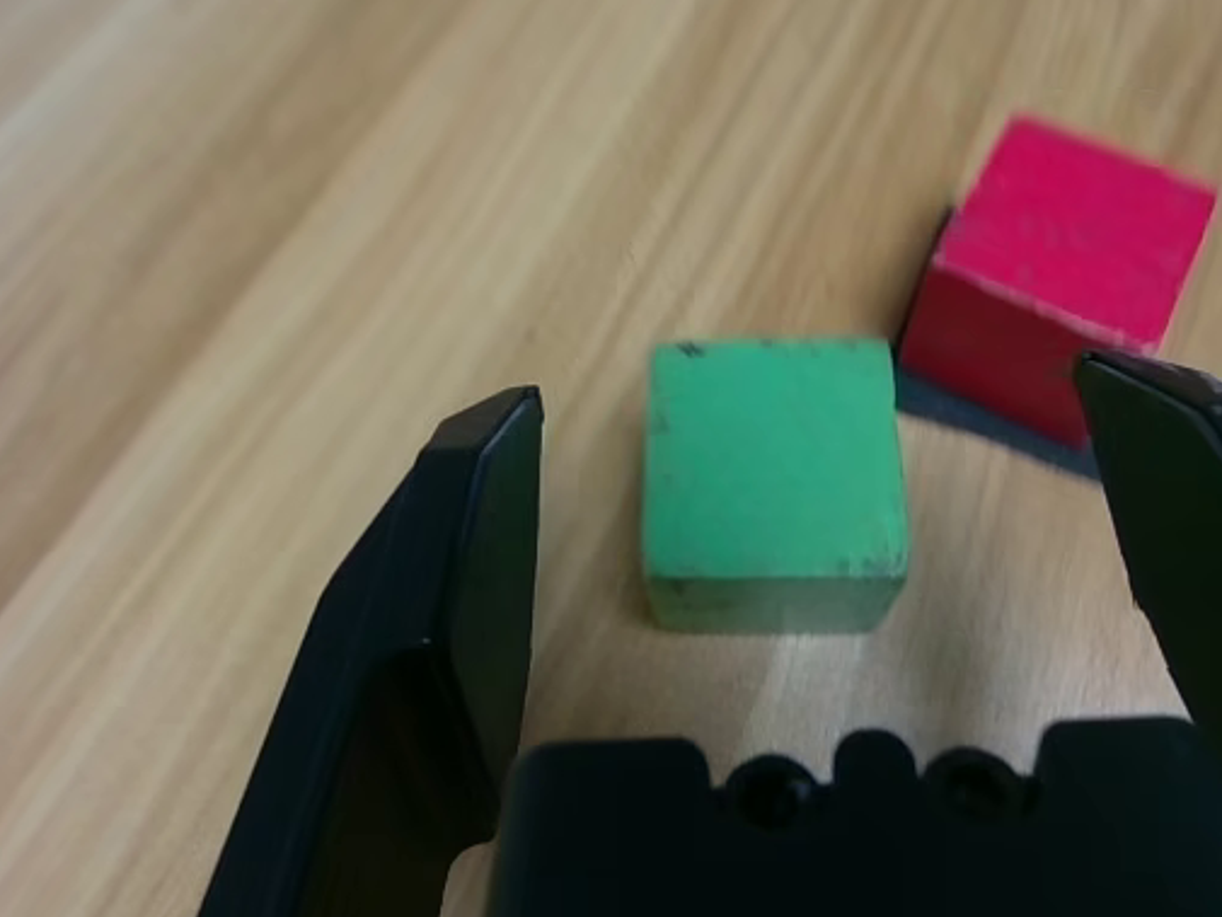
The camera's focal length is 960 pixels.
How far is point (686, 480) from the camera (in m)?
0.148
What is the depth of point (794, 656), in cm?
17.2
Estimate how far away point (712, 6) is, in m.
0.252
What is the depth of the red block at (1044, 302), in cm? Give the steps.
Real span ~ 5.3 cm
Edges: (997, 412), (1110, 150)
Apparent span = sqrt((1110 - 997)**2 + (412 - 150)**2) = 285 px
Depth = focal length * real span / apparent span = 960 * 5.3 / 285 = 17.9 cm
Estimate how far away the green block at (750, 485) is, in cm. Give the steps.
Real span ~ 4.0 cm
Edges: (644, 485), (903, 485)
Apparent span = 903 - 644 = 259 px
Depth = focal length * real span / apparent span = 960 * 4.0 / 259 = 14.8 cm
